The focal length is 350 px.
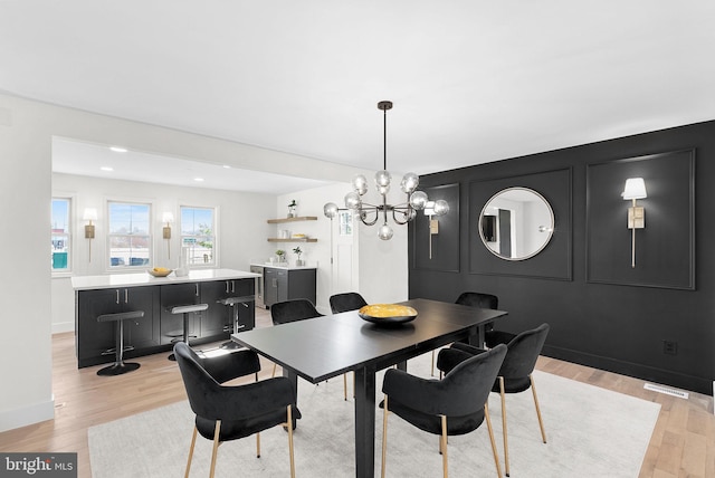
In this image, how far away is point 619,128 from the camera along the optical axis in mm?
3295

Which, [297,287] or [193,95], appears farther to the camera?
[297,287]

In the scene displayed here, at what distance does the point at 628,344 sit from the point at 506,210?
75.4 inches

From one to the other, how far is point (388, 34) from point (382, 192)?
1.17 m

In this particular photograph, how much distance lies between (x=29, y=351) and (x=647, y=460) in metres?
4.34

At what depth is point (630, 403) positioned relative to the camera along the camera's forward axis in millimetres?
2922

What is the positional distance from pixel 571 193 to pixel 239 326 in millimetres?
4538

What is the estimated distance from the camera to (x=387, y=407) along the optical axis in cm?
198

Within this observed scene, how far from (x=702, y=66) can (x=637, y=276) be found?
206cm

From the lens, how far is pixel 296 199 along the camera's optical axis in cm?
731

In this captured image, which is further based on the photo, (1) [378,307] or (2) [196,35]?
(1) [378,307]

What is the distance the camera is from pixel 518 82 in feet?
7.70

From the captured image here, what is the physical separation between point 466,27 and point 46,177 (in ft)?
10.3

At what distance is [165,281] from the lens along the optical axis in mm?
4172

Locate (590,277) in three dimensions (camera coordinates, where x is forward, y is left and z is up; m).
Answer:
(3.77, -2.51, -0.42)

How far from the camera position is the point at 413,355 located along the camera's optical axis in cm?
216

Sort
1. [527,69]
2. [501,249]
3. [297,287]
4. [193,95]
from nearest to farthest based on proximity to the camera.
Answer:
[527,69], [193,95], [501,249], [297,287]

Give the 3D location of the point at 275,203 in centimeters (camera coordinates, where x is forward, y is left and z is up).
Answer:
(791, 186, 80)

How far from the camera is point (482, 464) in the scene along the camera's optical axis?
2.14 m

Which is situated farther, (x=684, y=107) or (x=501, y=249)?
(x=501, y=249)

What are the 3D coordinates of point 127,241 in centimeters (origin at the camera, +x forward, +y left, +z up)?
(609, 400, -5)

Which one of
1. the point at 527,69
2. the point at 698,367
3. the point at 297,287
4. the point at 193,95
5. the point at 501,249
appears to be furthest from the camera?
the point at 297,287

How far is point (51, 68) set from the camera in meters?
2.19
